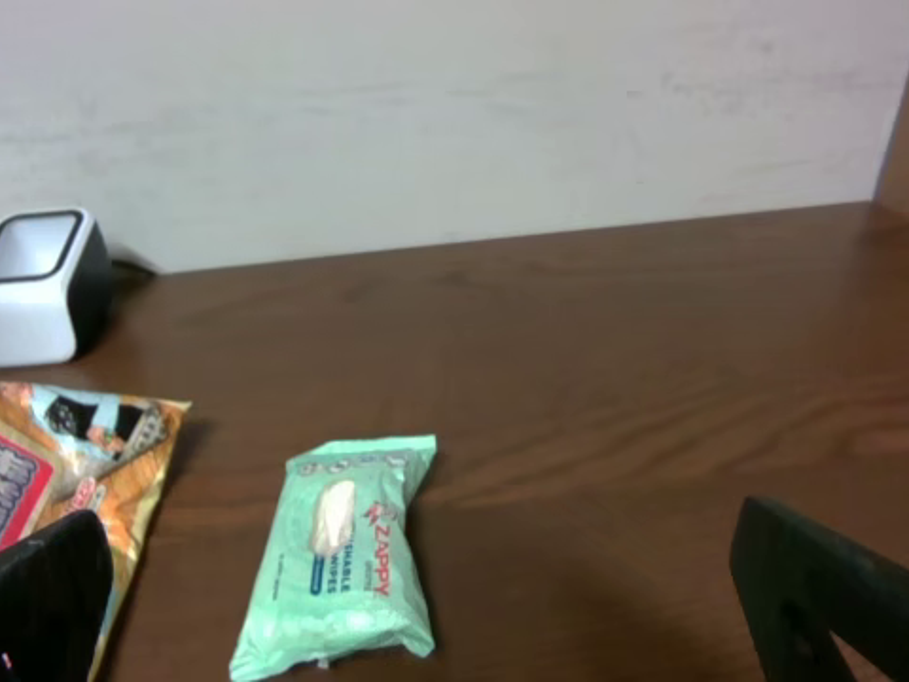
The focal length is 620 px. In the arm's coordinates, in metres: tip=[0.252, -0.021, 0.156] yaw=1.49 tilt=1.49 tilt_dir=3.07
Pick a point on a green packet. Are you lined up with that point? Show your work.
Green packet: pixel (336, 597)
Where the gripper would land, going straight down: below the picture
Error right in the picture: about -0.040 m
Error up in the picture: about 0.096 m
Picture right, in the arm's axes = (cos(yaw), sin(yaw)) = (cos(1.49), sin(1.49)) = (0.081, 0.997)
Picture up, in the arm's axes = (-sin(yaw), cos(yaw)) = (-0.997, 0.081)
Move = error right * picture right + error up * picture up = -0.040 * (0.081, 0.997) + 0.096 * (-0.997, 0.081) = (-0.099, -0.032) m
Target = tip + move = (0.252, -0.021) + (-0.099, -0.032) = (0.153, -0.053) m
Distance to move = sqrt((-0.099)^2 + (-0.032)^2) = 0.104 m
Lined up (within 0.02 m)? 0.104 >= 0.02, so no
